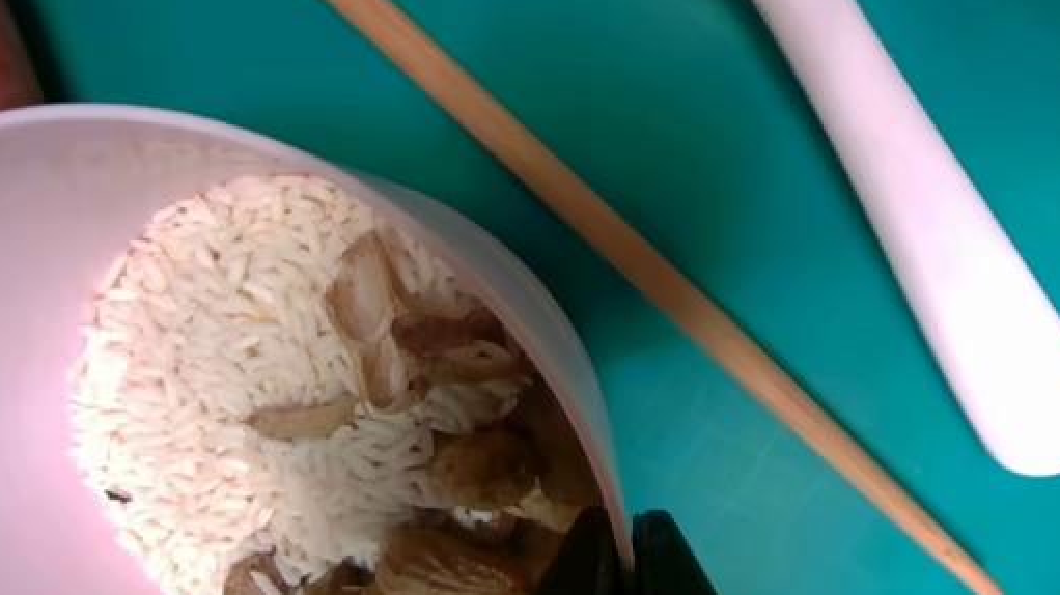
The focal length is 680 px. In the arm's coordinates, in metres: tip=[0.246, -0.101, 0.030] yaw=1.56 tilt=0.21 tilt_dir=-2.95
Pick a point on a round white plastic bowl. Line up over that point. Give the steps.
Round white plastic bowl: pixel (73, 166)
Where the gripper would land: (630, 422)
Gap right in the image: about -0.076 m
Gap up in the image: about 0.051 m
Image right, in the arm's axes = (cos(yaw), sin(yaw)) = (cos(1.56), sin(1.56)) = (0.011, 1.000)
Image up, in the arm's axes = (-sin(yaw), cos(yaw)) = (-1.000, 0.011)
Move = gap right * image right + gap up * image up = -0.076 * (0.011, 1.000) + 0.051 * (-1.000, 0.011) = (-0.052, -0.075) m
New position = tip + move = (0.246, -0.101) + (-0.052, -0.075) = (0.194, -0.176) m
Distance to move = sqrt((-0.052)^2 + (-0.075)^2) = 0.091 m
Already lined up (within 0.02 m)? 0.091 >= 0.02, so no
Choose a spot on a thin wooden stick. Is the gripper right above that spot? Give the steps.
Thin wooden stick: pixel (774, 384)
Where the gripper would land: (630, 422)
Gap right in the image: about 0.028 m
Gap up in the image: about 0.010 m
Image right, in the arm's axes = (cos(yaw), sin(yaw)) = (cos(1.56), sin(1.56)) = (0.011, 1.000)
Image up, in the arm's axes = (-sin(yaw), cos(yaw)) = (-1.000, 0.011)
Move = gap right * image right + gap up * image up = 0.028 * (0.011, 1.000) + 0.010 * (-1.000, 0.011) = (-0.010, 0.028) m
New position = tip + move = (0.246, -0.101) + (-0.010, 0.028) = (0.236, -0.073) m
Distance to move = sqrt((-0.010)^2 + 0.028^2) = 0.030 m
Lined up (within 0.02 m)? 0.030 >= 0.02, so no
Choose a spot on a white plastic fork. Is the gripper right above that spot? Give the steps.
White plastic fork: pixel (1013, 363)
Where the gripper would land: (630, 422)
Gap right in the image: about 0.069 m
Gap up in the image: about 0.016 m
Image right, in the arm's axes = (cos(yaw), sin(yaw)) = (cos(1.56), sin(1.56)) = (0.011, 1.000)
Image up, in the arm's axes = (-sin(yaw), cos(yaw)) = (-1.000, 0.011)
Move = gap right * image right + gap up * image up = 0.069 * (0.011, 1.000) + 0.016 * (-1.000, 0.011) = (-0.015, 0.069) m
New position = tip + move = (0.246, -0.101) + (-0.015, 0.069) = (0.231, -0.032) m
Distance to move = sqrt((-0.015)^2 + 0.069^2) = 0.071 m
Lined up (within 0.02 m)? 0.071 >= 0.02, so no
